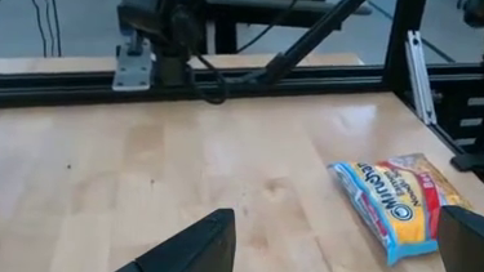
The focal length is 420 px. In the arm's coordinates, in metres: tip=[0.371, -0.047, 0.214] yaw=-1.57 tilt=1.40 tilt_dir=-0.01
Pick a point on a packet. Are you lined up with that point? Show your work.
Packet: pixel (399, 190)
Where the gripper would land if lowered straight down: below the picture
Gap right in the picture ≈ 0.104 m
Gap up in the picture ≈ 0.251 m
Picture right, in the arm's axes = (cos(yaw), sin(yaw)) = (cos(-1.57), sin(-1.57)) = (0.001, -1.000)
Picture up, in the arm's axes = (-sin(yaw), cos(yaw)) = (1.000, 0.001)
Move = gap right × picture right + gap up × picture up = 0.104 × (0.001, -1.000) + 0.251 × (1.000, 0.001) = (0.251, -0.104) m
Goal = tip + move = (0.371, -0.047) + (0.251, -0.104) = (0.622, -0.151) m
Distance to move = √(0.251² + (-0.104)²) = 0.272 m
Lined up (within 0.02 m)? 0.272 ≥ 0.02, so no
